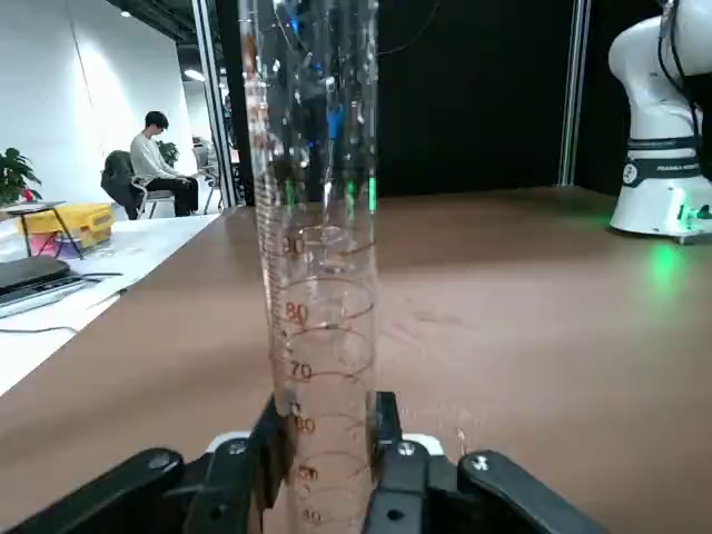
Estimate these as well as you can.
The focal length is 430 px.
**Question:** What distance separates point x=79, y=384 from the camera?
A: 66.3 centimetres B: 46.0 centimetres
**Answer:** B

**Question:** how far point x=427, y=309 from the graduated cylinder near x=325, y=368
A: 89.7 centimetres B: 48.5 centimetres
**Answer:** B

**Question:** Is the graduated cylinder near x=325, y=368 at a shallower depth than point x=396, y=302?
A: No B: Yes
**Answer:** B

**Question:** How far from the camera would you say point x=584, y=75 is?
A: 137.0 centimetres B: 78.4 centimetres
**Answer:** A

